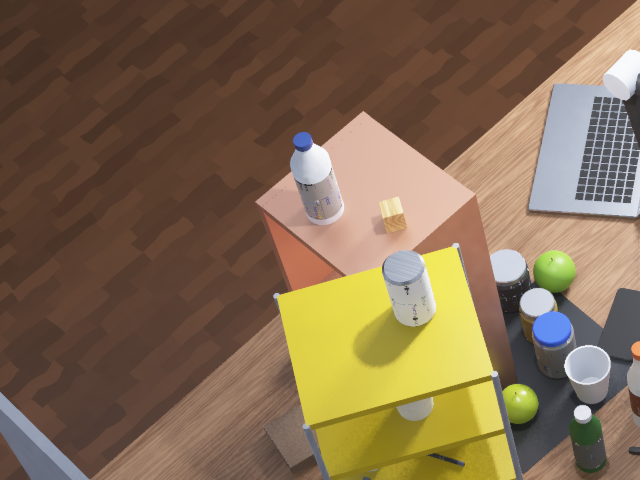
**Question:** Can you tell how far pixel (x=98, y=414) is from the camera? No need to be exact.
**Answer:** 5.0 meters

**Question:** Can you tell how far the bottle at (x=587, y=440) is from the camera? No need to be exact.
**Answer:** 3.6 meters

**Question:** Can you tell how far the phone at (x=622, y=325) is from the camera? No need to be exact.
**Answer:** 3.8 meters

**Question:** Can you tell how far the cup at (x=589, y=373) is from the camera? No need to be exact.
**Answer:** 3.8 meters

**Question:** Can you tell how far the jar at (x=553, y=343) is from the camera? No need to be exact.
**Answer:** 3.7 meters

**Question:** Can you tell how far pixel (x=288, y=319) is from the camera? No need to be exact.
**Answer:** 3.2 meters

